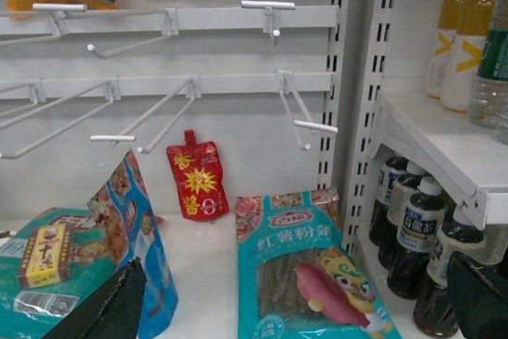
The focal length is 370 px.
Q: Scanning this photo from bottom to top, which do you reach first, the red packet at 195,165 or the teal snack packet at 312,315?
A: the teal snack packet
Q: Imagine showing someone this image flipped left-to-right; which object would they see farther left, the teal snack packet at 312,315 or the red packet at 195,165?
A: the teal snack packet
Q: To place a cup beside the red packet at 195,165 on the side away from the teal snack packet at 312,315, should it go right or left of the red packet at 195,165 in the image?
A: left
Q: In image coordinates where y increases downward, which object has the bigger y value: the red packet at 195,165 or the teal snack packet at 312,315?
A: the teal snack packet
